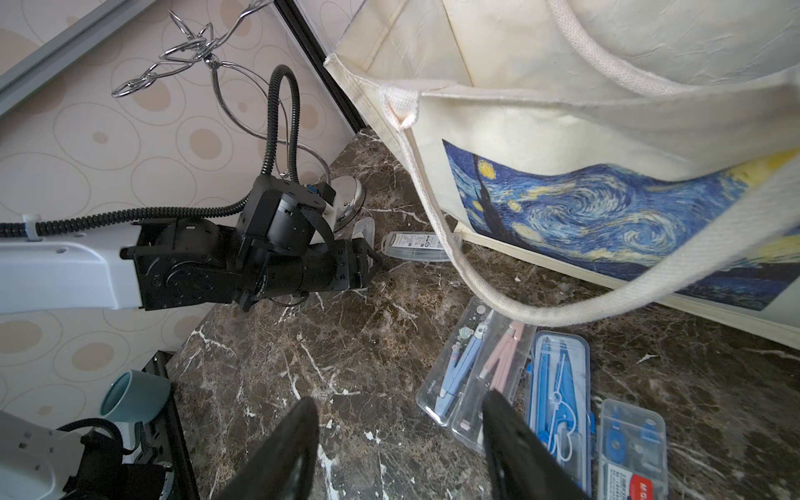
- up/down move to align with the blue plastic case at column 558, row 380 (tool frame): Down by 13.5 centimetres
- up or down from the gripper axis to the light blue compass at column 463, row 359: Down
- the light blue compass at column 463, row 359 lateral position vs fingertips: Right by 7.2 centimetres
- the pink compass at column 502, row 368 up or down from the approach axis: Down
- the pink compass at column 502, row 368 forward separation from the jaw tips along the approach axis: 14.7 centimetres
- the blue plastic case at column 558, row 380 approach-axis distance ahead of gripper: 12.4 centimetres
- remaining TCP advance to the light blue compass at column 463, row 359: 16.9 centimetres
